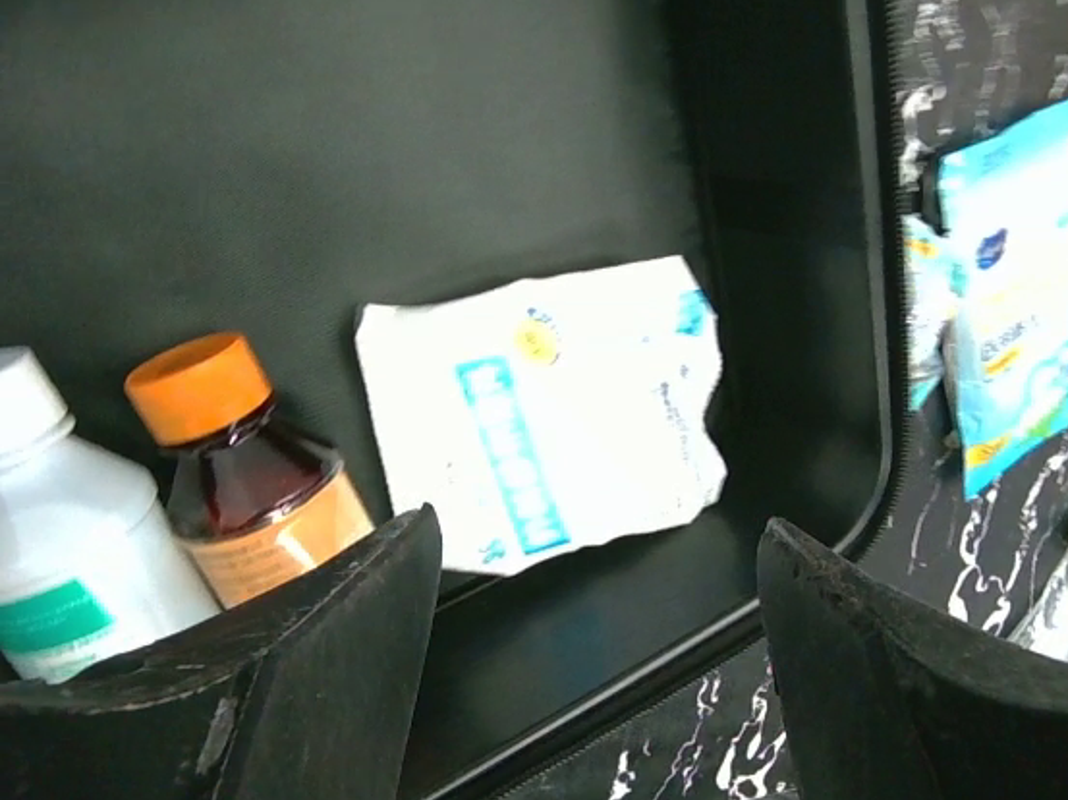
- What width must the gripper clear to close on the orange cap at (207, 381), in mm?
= 28
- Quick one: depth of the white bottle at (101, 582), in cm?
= 16.9
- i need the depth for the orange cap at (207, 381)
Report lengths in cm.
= 17.4
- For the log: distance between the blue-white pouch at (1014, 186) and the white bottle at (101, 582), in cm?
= 36.4
